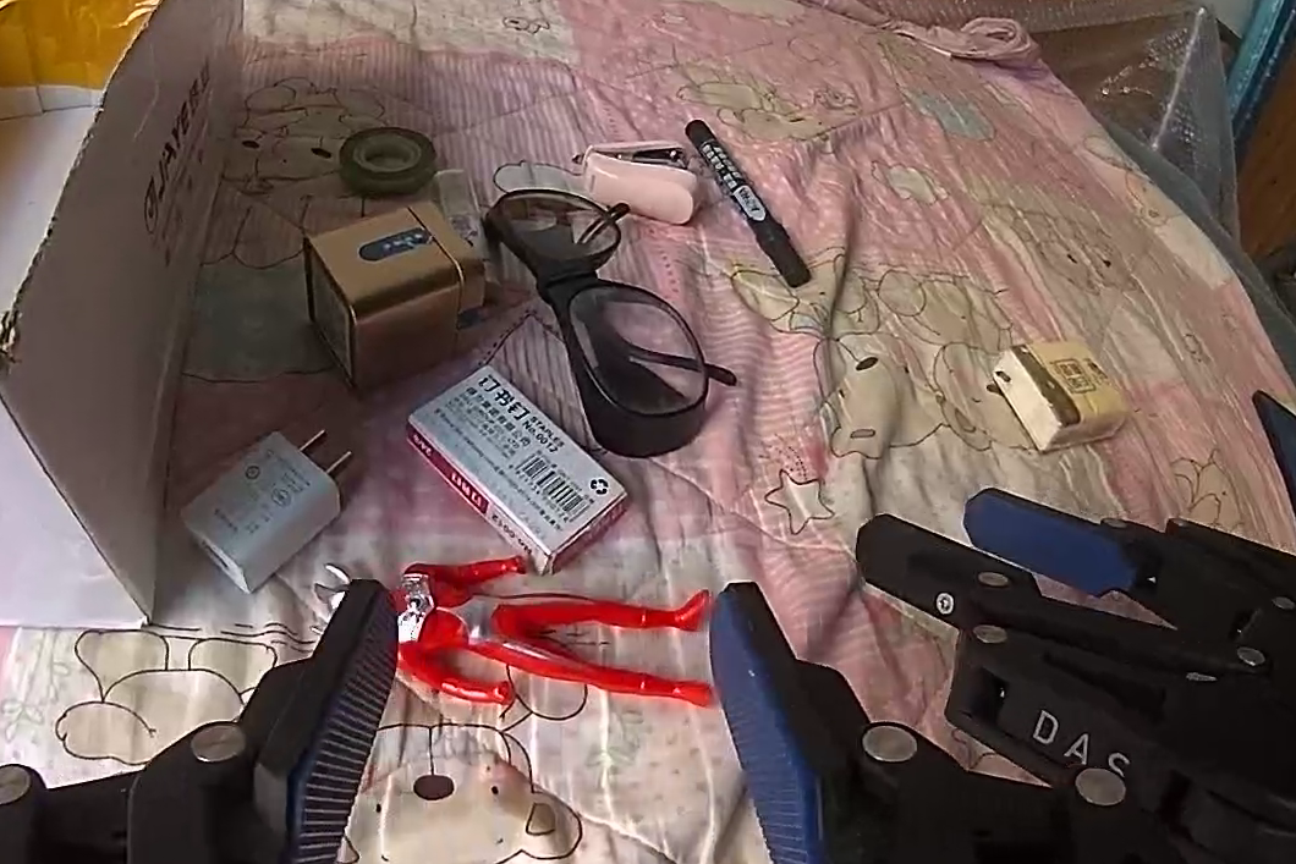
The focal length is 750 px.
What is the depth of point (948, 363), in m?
0.340
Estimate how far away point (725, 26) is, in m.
0.564
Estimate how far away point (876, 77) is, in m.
0.571
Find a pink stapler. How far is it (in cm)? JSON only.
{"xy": [644, 175], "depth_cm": 35.5}
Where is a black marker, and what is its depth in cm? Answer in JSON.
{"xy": [747, 202], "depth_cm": 37.6}
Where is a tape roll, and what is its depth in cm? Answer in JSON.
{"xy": [386, 159], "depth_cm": 35.4}
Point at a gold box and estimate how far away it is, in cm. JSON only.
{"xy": [394, 297], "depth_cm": 24.4}
